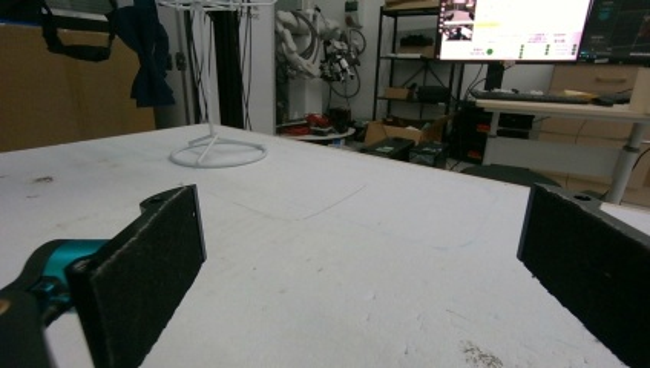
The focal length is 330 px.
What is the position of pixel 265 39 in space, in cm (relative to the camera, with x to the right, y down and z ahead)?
(-39.7, -98.2, 224.2)

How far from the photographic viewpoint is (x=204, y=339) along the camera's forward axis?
16.8cm

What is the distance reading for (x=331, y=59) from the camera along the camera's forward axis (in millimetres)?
2909

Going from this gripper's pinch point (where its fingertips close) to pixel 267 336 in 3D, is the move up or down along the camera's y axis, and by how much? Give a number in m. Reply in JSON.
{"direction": "down", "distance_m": 0.070}

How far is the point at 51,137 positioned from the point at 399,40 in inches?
109.36

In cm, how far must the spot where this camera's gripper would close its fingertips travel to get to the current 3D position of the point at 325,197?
23.8

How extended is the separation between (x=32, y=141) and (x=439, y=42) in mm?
1853

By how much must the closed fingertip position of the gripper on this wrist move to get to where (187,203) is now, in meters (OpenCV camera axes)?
(-0.044, -0.003, -0.027)

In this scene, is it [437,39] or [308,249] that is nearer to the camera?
[308,249]

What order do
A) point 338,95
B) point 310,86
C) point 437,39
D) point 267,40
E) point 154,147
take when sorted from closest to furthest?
1. point 154,147
2. point 437,39
3. point 267,40
4. point 310,86
5. point 338,95

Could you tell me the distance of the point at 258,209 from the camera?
316mm

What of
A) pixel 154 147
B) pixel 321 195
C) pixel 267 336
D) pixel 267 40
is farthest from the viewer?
pixel 267 40

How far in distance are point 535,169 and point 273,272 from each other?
182.5 cm

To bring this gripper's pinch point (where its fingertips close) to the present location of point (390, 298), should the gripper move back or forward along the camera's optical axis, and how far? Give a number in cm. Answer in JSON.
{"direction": "forward", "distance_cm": 8.9}

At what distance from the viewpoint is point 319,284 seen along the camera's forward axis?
0.212 metres

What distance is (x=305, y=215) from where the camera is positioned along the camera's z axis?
1.005 feet

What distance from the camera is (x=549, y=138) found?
7.024 feet

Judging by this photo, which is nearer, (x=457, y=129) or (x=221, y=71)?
(x=221, y=71)

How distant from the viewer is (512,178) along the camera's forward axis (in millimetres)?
1087

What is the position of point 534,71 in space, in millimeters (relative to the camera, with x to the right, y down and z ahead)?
(1601, -864, 2520)

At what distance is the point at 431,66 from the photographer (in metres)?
3.019

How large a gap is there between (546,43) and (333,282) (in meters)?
1.685

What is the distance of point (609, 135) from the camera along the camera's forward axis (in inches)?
76.39

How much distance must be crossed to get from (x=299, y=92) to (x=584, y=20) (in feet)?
7.301

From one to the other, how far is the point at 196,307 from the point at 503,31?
5.635ft

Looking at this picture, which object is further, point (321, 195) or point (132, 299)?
point (321, 195)

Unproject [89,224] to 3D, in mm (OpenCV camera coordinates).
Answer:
(-199, 34, 279)
